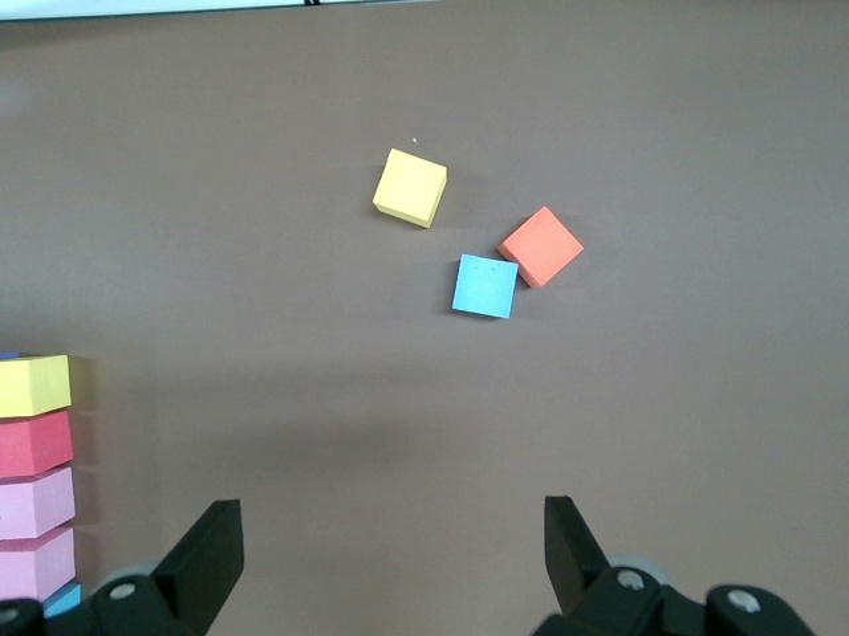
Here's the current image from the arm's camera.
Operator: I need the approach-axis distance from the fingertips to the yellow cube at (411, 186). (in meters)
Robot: about 0.398 meters
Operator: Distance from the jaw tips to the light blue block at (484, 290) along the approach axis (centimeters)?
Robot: about 38.6 centimeters
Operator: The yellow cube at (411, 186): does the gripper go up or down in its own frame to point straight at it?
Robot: up
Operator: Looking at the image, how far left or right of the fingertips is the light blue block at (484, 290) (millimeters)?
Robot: right 75 millimeters
